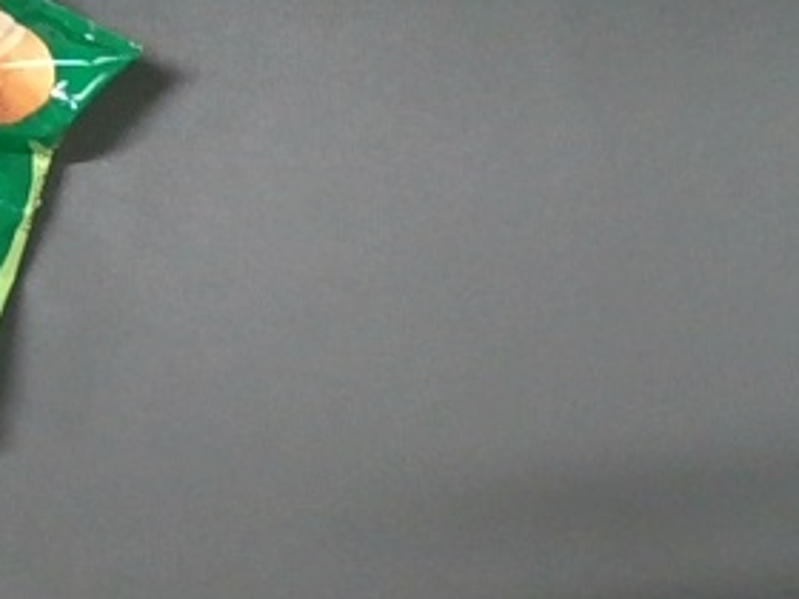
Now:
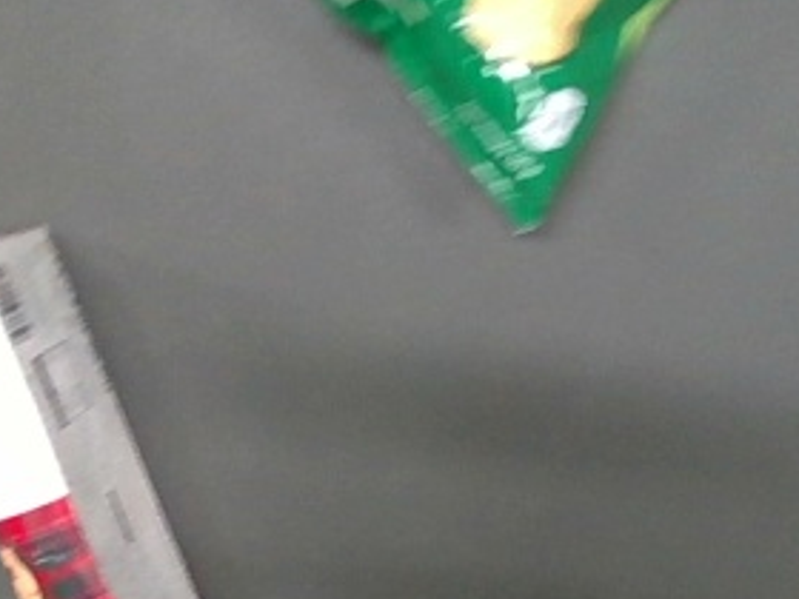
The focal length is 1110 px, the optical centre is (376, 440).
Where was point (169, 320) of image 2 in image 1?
out of view
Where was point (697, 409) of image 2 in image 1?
[170, 549]
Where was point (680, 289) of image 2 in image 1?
[121, 460]
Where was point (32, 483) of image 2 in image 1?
out of view
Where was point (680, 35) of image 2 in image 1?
[50, 275]
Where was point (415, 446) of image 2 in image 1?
out of view
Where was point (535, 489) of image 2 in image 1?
out of view
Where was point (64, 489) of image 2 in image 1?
out of view
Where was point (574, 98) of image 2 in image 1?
out of view
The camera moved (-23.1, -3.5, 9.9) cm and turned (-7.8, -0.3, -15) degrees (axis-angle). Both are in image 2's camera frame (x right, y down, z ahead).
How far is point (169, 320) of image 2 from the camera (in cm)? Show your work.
Match in image 1: out of view, so can't triangulate
Estimated depth ≈ 45.9 cm
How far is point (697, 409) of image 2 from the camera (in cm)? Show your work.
Match in image 1: (170, 549)
Lens distortion: small
Without the rotation = (170, 549) rotated by (7.8, 0.3, 15) degrees = (175, 343)
Disparity in x = 175 - 697 = -522 px
Pixels from centre = 175 - 376 = -201 px
Depth = (focal length * move right - pixels from centre * move ahead) / disparity = (1110 * (-23.1) - (-201) * 9.9) / (-522) = (-25641 - (-1989.9)) / (-522) = -23651.1 / (-522) = 45.3 cm
